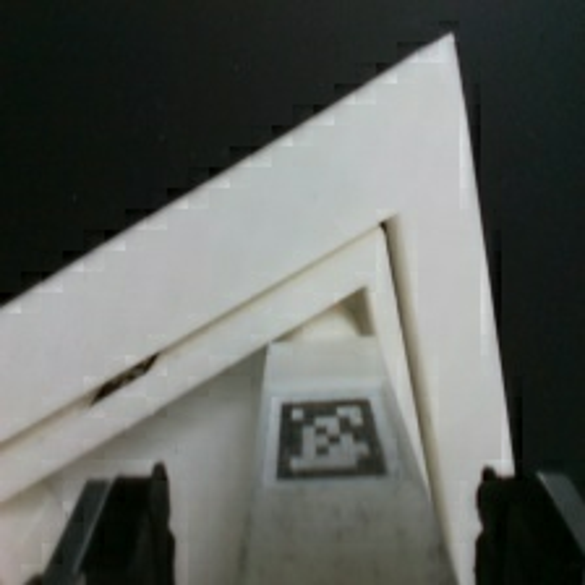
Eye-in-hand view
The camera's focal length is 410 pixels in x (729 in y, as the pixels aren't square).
How far away from the viewer does the spot at pixel column 429, row 254 sit (cm)? The spot at pixel column 429, row 254 has a depth from the camera of 10.8 centimeters.
Tell me the distance from the viewpoint to the spot at pixel column 387, row 361. Measure in cm. By my estimate, the spot at pixel column 387, row 361 is 11.2 centimeters from the camera.
I'm wondering how far the spot at pixel column 413, row 492 is from the spot at pixel column 306, row 139. Measure in cm. The spot at pixel column 306, row 139 and the spot at pixel column 413, row 492 are 5.6 centimeters apart.
Along the viewing direction, how far away is the spot at pixel column 306, row 139 (cm)? In camera coordinates, the spot at pixel column 306, row 139 has a depth of 10.5 centimeters.
What depth would a depth sensor at the camera report for the spot at pixel column 364, row 254 (cm)? Measured from the camera, the spot at pixel column 364, row 254 is 10.8 centimeters away.
how far away is the spot at pixel column 554, row 361 from the camera in this shot
Measure in cm. The depth of the spot at pixel column 554, row 361 is 14.2 centimeters.
